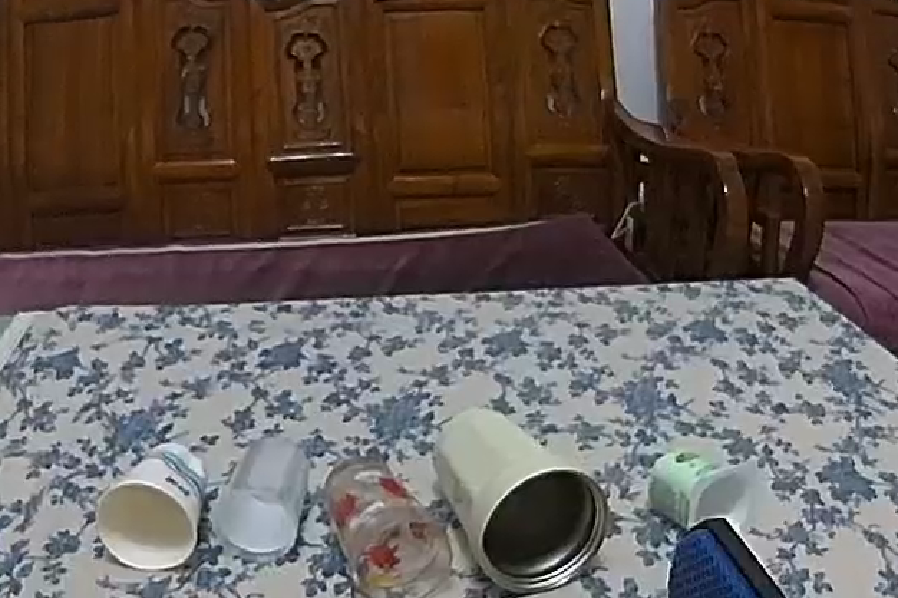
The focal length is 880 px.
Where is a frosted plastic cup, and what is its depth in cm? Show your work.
Position in the image: (258, 514)
Opposite edges: (247, 554), (276, 436)
Size in pixels = √((276 − 247)² + (554 − 436)²) = 122 px
Actual size ≈ 9.0 cm
Distance from the camera = focal length × actual size ÷ size in pixels = 880 × 9.0 ÷ 122 = 64.9 cm
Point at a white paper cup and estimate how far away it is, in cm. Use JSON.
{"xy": [148, 514], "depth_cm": 58.1}
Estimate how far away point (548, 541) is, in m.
0.571
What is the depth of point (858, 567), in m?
0.523
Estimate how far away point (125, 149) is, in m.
1.678
